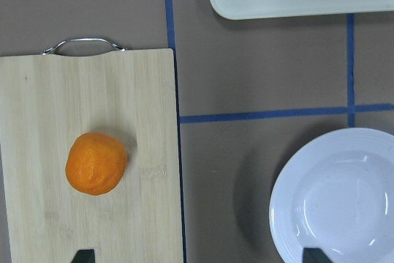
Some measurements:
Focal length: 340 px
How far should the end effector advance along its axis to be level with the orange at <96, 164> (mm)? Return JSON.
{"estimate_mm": 229}
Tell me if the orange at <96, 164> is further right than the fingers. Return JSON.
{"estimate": false}
